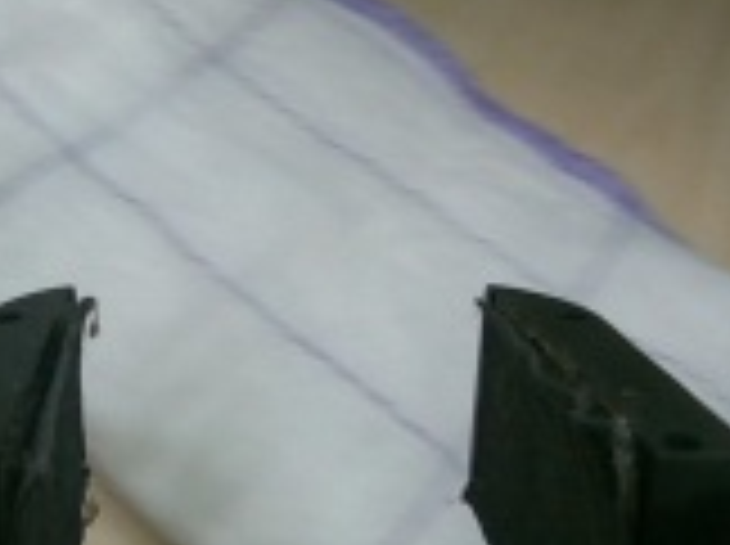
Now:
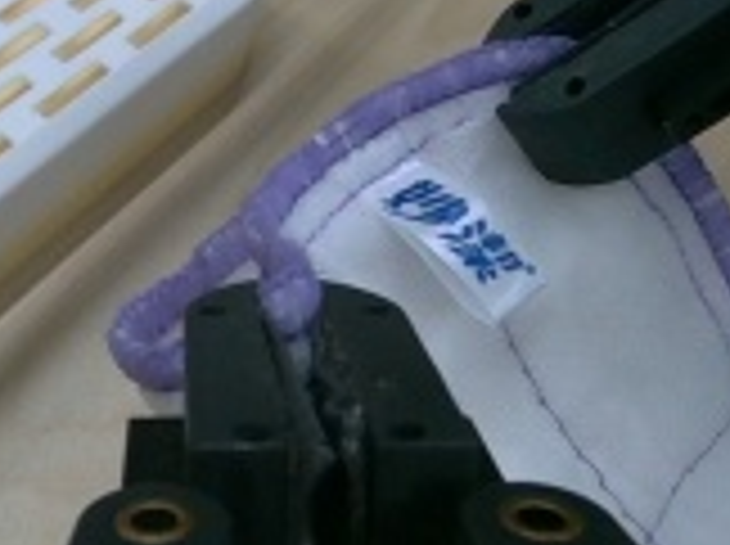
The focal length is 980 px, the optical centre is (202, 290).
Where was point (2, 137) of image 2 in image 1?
out of view
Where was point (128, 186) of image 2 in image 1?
out of view
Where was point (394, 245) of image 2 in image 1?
out of view
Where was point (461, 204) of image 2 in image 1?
out of view
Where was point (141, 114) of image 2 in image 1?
out of view
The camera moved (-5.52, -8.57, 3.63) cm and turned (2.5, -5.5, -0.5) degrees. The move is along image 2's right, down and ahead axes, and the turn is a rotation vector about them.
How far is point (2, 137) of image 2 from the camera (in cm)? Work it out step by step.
Match in image 1: out of view, so can't triangulate
Estimated depth ≈ 20.6 cm
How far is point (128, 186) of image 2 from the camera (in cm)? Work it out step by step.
Match in image 1: out of view, so can't triangulate
Estimated depth ≈ 21.7 cm
